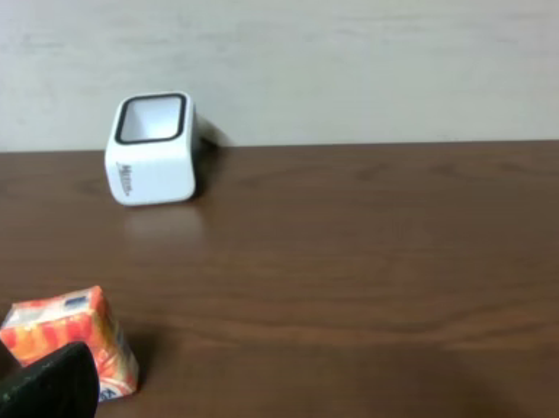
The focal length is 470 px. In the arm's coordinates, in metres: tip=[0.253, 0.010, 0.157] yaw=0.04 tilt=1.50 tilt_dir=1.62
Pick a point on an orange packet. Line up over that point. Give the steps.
Orange packet: at (52, 321)
Where the gripper would land: below the image
Offset right in the image: about -0.157 m
Offset up in the image: about 0.125 m
Image right, in the arm's axes = (cos(yaw), sin(yaw)) = (cos(0.04), sin(0.04)) = (0.999, 0.040)
Image up, in the arm's axes = (-sin(yaw), cos(yaw)) = (-0.040, 0.999)
Move = offset right * image right + offset up * image up = -0.157 * (0.999, 0.040) + 0.125 * (-0.040, 0.999) = (-0.162, 0.119) m
New position = tip + move = (0.253, 0.010) + (-0.162, 0.119) = (0.091, 0.129) m
Length of the move = sqrt((-0.162)^2 + 0.119^2) = 0.201 m
Lined up before the move (within 0.02 m)? 0.201 >= 0.02, so no
